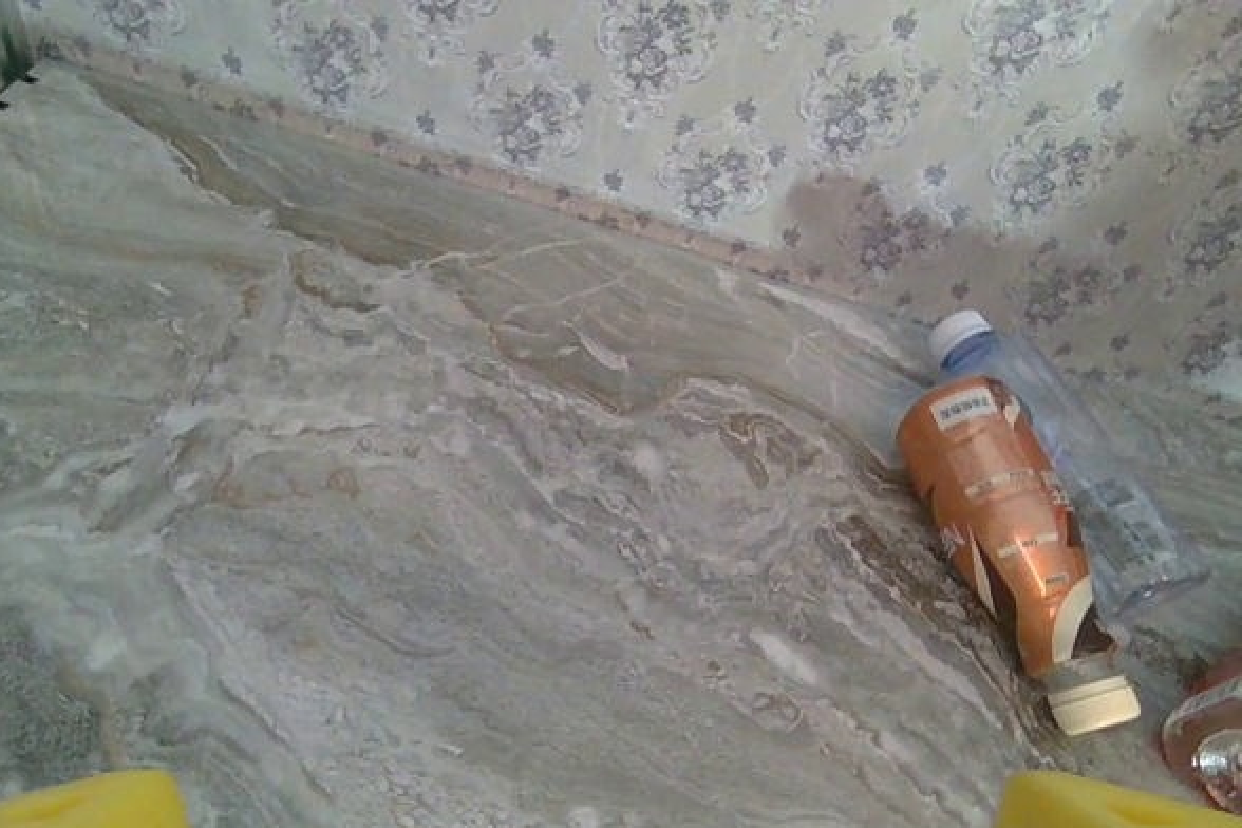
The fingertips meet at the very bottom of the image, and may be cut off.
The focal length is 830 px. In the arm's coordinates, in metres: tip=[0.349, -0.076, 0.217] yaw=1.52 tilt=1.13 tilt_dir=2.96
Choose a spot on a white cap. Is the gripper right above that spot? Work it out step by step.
White cap: at (962, 326)
Going straight down, the gripper lands: below the picture
Gap right in the picture: about 0.256 m
Gap up in the picture: about 0.331 m
Picture right, in the arm's axes = (cos(yaw), sin(yaw)) = (cos(1.52), sin(1.52)) = (0.051, 0.999)
Picture up, in the arm's axes = (-sin(yaw), cos(yaw)) = (-0.999, 0.051)
Move = gap right * picture right + gap up * picture up = 0.256 * (0.051, 0.999) + 0.331 * (-0.999, 0.051) = (-0.318, 0.273) m
Target = tip + move = (0.349, -0.076) + (-0.318, 0.273) = (0.031, 0.197) m
Distance to move = sqrt((-0.318)^2 + 0.273^2) = 0.419 m
Lined up (within 0.02 m)? 0.419 >= 0.02, so no
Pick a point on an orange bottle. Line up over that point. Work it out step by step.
Orange bottle: at (985, 480)
Going straight down, the gripper lands: below the picture
Gap right in the picture: about 0.225 m
Gap up in the picture: about 0.210 m
Picture right, in the arm's axes = (cos(yaw), sin(yaw)) = (cos(1.52), sin(1.52)) = (0.051, 0.999)
Picture up, in the arm's axes = (-sin(yaw), cos(yaw)) = (-0.999, 0.051)
Move = gap right * picture right + gap up * picture up = 0.225 * (0.051, 0.999) + 0.210 * (-0.999, 0.051) = (-0.198, 0.235) m
Target = tip + move = (0.349, -0.076) + (-0.198, 0.235) = (0.151, 0.159) m
Distance to move = sqrt((-0.198)^2 + 0.235^2) = 0.307 m
Lined up before the move (within 0.02 m)? 0.307 >= 0.02, so no
